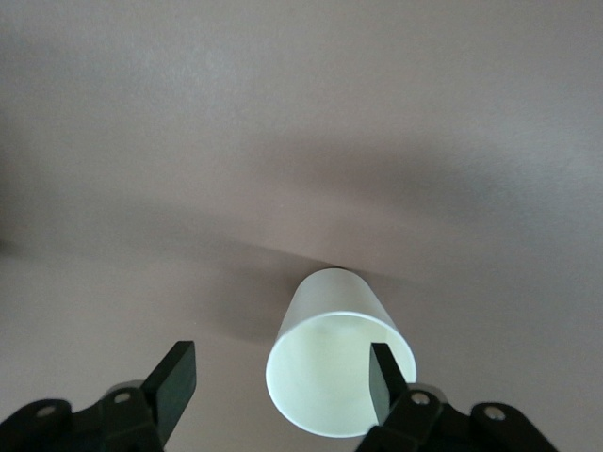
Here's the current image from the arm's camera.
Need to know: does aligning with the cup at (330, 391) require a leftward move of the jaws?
no
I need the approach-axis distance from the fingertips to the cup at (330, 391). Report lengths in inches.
Close to 2 in.
